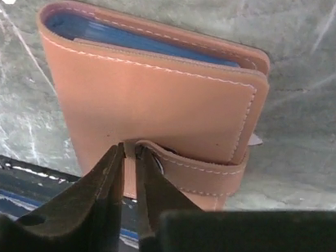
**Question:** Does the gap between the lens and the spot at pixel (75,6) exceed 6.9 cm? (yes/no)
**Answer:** yes

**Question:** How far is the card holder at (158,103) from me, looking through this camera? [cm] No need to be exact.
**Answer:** Estimated at 11 cm.

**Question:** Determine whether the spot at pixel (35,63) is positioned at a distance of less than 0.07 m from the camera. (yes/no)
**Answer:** no

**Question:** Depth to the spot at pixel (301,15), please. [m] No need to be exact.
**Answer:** Approximately 0.09 m.

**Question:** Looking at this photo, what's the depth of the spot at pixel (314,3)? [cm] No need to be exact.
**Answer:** Around 9 cm.

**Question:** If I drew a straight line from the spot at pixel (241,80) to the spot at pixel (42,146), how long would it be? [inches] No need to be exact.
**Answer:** Just about 6 in.

